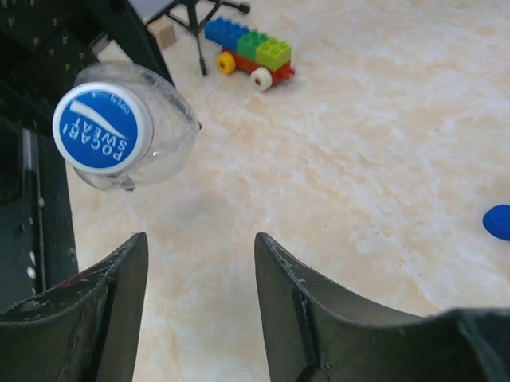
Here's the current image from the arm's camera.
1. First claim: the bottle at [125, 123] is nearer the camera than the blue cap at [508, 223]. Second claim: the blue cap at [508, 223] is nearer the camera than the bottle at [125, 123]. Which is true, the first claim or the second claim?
The first claim.
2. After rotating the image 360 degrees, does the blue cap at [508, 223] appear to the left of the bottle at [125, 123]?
No.
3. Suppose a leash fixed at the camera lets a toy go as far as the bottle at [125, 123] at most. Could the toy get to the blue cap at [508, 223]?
No.
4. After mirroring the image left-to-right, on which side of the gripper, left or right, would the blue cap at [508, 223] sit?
Left.
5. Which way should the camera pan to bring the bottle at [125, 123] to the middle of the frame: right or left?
Left.
